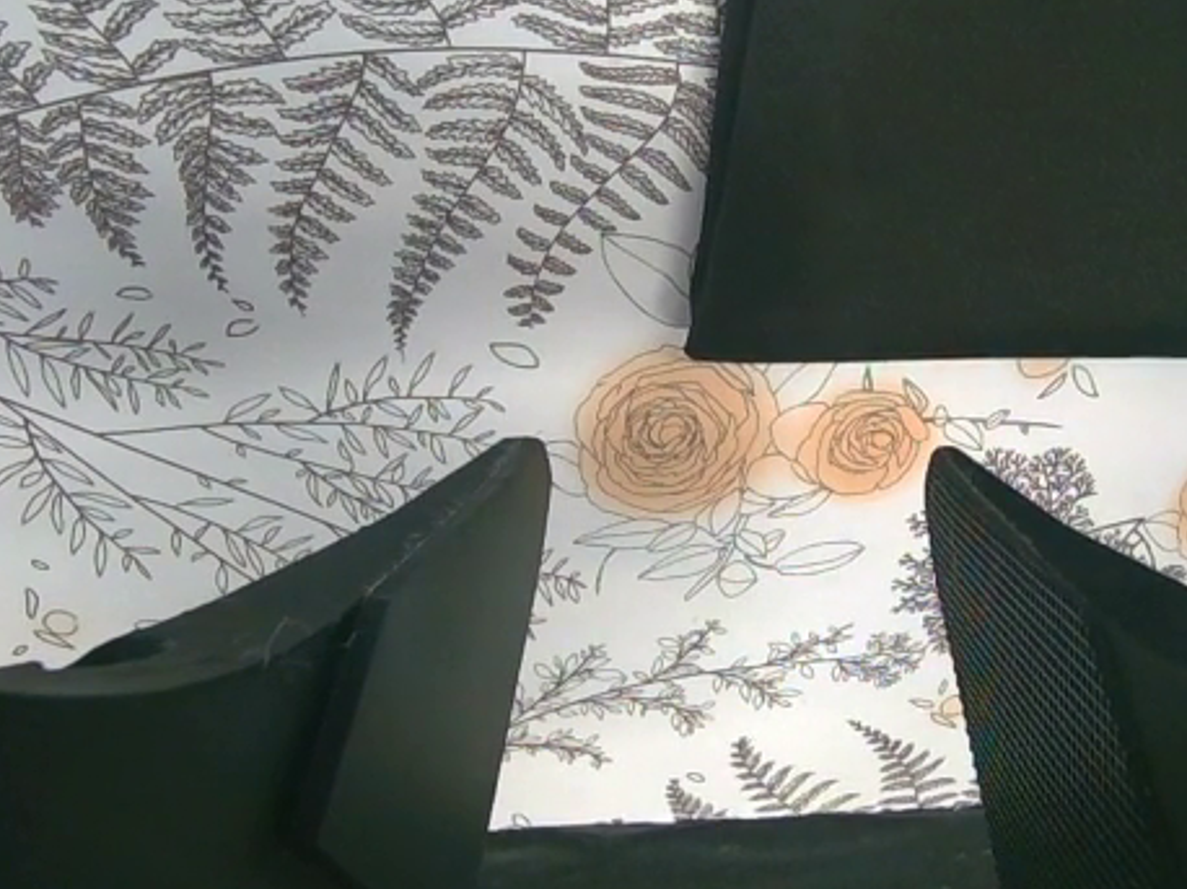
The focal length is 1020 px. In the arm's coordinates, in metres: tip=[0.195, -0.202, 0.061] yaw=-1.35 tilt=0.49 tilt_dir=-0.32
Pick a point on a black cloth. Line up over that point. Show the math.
Black cloth: at (1157, 37)
Where the gripper would land: (662, 333)
Error right in the picture ≈ 0.093 m
Error up in the picture ≈ 0.052 m
Picture right, in the arm's axes = (cos(yaw), sin(yaw)) = (cos(-1.35), sin(-1.35)) = (0.219, -0.976)
Picture up, in the arm's axes = (-sin(yaw), cos(yaw)) = (0.976, 0.219)
Move = error right × picture right + error up × picture up = 0.093 × (0.219, -0.976) + 0.052 × (0.976, 0.219) = (0.071, -0.079) m
New position = tip + move = (0.195, -0.202) + (0.071, -0.079) = (0.266, -0.281) m
Distance to move = √(0.071² + (-0.079)²) = 0.106 m
Lined up before moving (within 0.02 m)? 0.106 ≥ 0.02, so no
